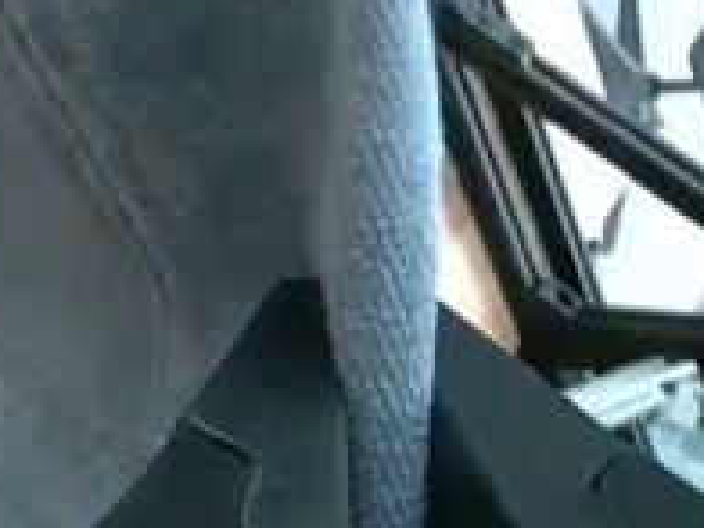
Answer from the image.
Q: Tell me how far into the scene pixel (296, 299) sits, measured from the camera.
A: 10.2 centimeters
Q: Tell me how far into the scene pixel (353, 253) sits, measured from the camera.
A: 8.9 centimeters
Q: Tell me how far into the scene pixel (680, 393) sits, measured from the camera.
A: 70.0 centimeters
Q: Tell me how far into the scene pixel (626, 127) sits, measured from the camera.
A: 61.9 centimeters
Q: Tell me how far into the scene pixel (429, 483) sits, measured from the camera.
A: 8.4 centimeters
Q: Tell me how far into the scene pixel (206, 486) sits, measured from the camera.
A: 6.9 centimeters
